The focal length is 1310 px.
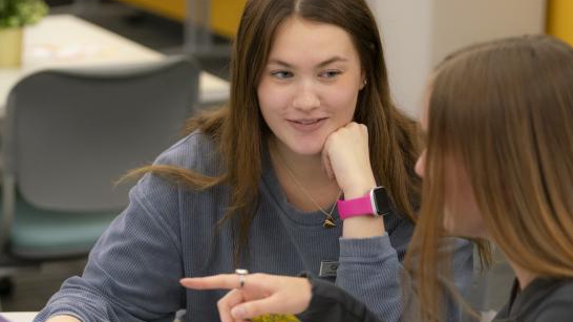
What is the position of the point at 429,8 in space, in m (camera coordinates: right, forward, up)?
(0.54, 5.02, 0.58)

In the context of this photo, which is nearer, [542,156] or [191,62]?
[542,156]

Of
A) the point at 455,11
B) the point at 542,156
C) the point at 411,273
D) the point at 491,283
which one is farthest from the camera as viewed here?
the point at 455,11

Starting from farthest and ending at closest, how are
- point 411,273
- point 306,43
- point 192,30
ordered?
point 192,30, point 306,43, point 411,273

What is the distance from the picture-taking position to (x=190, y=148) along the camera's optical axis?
1.93m

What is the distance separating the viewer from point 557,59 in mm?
1255

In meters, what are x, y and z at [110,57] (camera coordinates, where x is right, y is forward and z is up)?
(-0.51, 3.76, 0.30)

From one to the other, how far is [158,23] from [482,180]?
705cm

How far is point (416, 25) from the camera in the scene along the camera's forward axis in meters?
5.12

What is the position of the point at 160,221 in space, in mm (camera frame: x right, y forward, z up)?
(-181, 1865, -87)

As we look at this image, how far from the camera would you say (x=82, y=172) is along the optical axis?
3113 millimetres

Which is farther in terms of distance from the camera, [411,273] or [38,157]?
[38,157]

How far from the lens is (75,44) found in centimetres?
393

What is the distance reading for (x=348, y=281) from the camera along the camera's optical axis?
174 cm

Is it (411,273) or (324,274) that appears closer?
(411,273)

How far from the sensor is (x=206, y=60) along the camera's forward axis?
7112mm

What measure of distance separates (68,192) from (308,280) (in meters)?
1.78

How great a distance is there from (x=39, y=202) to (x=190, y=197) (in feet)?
4.27

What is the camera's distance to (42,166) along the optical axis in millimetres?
3078

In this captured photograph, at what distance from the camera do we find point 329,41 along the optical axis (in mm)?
1864

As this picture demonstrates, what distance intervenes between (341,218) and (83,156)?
1361 millimetres

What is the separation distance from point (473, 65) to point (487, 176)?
0.11 metres

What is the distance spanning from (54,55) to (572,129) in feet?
8.86
